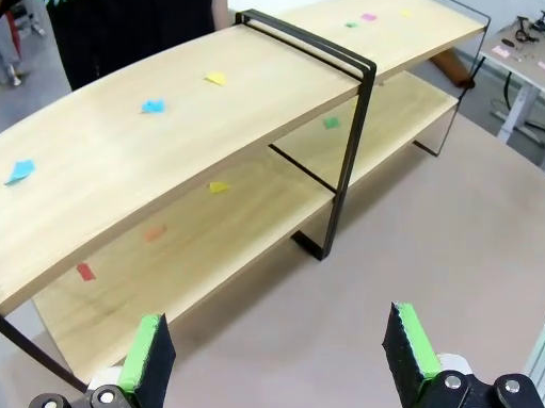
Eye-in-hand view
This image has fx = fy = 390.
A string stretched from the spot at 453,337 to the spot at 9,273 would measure 603 mm.
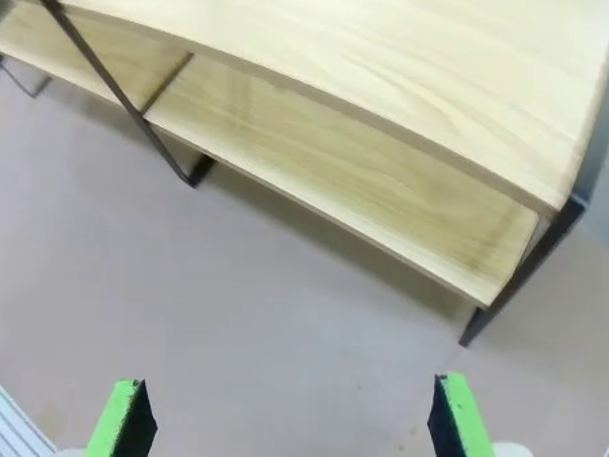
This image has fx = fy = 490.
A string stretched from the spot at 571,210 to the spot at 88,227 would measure 619 mm.
